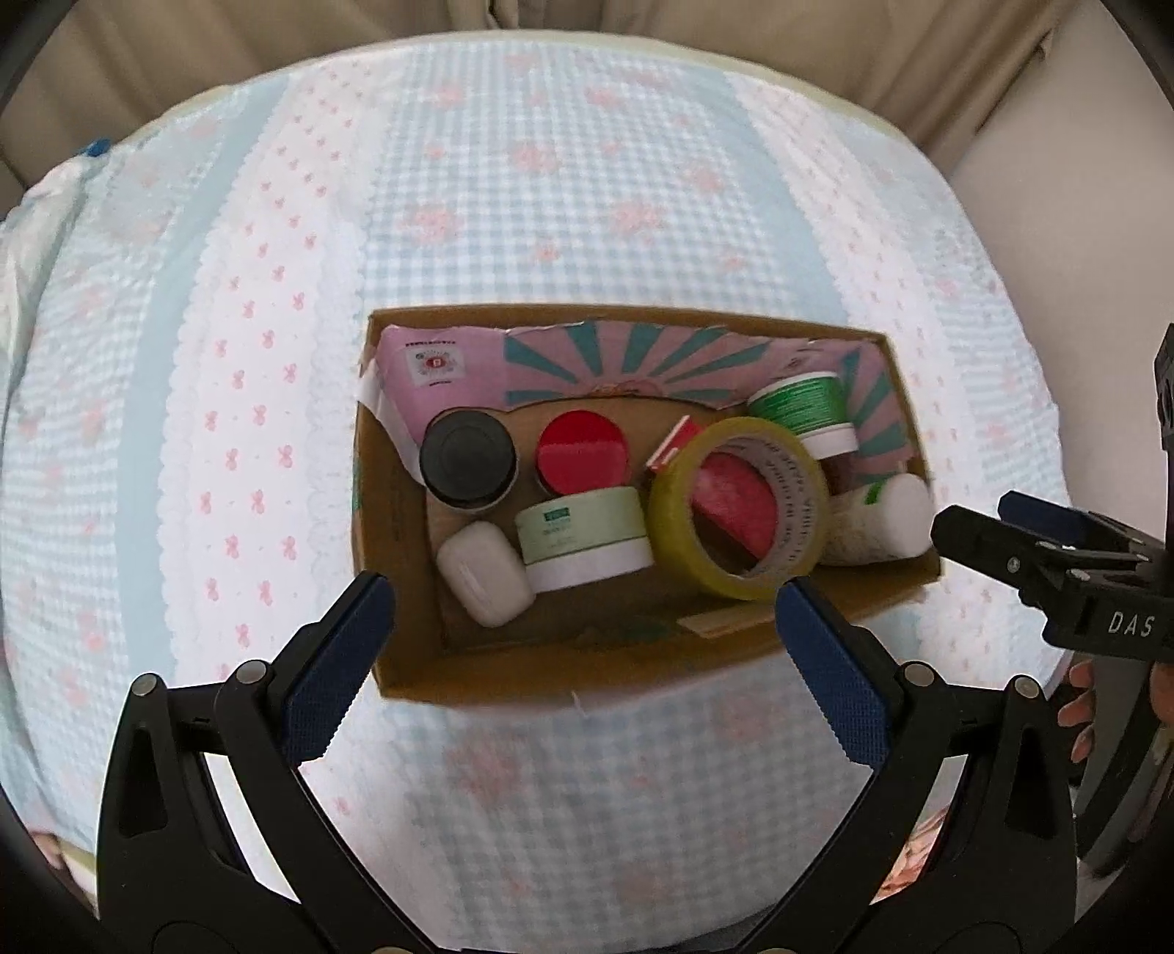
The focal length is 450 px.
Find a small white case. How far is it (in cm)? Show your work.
Position in the image: (478, 564)
Endpoints: (457, 532), (515, 617)
Size in pixels = √((515 − 457)² + (617 − 532)²) = 103 px
Real size ≈ 5.6 cm
Distance from the camera = focal length × real size ÷ size in pixels = 450 × 5.6 ÷ 103 = 24.5 cm
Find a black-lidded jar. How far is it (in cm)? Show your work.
Position in the image: (467, 448)
Endpoints: (431, 423), (504, 496)
Size in pixels = √((504 − 431)² + (496 − 423)²) = 103 px
Real size ≈ 5.5 cm
Distance from the camera = focal length × real size ÷ size in pixels = 450 × 5.5 ÷ 103 = 24.0 cm
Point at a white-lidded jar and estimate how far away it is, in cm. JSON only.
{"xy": [882, 521], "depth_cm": 21.0}
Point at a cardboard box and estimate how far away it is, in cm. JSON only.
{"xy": [629, 630], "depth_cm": 23.1}
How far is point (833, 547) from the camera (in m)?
0.253
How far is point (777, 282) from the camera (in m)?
0.363
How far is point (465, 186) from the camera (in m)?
0.330
